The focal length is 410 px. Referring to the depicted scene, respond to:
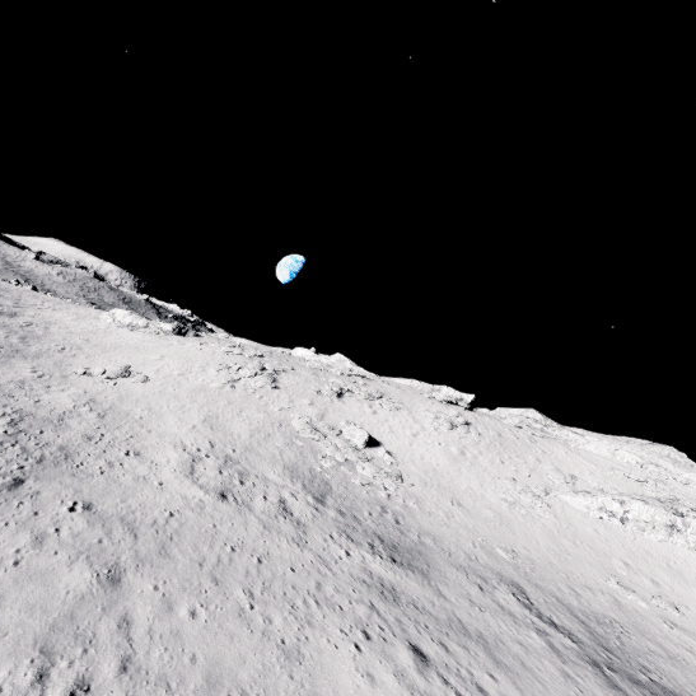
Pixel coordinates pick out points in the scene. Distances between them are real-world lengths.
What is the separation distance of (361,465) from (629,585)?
710 inches

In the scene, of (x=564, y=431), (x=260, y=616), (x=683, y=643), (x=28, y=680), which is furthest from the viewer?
(x=564, y=431)

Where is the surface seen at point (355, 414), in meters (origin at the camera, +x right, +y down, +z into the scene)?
(0.68, 6.40, 39.73)

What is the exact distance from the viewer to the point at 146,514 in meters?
16.8

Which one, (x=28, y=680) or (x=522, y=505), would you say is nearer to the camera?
(x=28, y=680)

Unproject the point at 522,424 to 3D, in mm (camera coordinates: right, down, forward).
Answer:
(21409, 9404, 51207)

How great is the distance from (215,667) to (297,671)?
2277 mm

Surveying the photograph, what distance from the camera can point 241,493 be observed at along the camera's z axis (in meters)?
21.9

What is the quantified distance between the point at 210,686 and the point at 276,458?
17938 millimetres

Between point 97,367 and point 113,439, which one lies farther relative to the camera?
point 97,367

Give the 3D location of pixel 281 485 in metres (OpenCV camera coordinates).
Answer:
(-4.01, 8.26, 24.79)

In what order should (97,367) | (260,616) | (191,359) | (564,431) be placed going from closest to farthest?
(260,616), (97,367), (191,359), (564,431)

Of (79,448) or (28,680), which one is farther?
(79,448)

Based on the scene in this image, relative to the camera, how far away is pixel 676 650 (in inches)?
828

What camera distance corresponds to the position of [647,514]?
32660mm

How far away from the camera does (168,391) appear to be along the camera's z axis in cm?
3437

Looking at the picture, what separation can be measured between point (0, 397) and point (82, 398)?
5003 millimetres

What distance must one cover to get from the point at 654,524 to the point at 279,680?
108 ft

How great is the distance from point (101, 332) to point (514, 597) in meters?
48.5

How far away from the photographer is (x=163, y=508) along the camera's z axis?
17.7 m

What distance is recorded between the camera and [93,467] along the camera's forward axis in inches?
753

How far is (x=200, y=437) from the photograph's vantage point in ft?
91.8

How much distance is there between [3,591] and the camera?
1104 centimetres
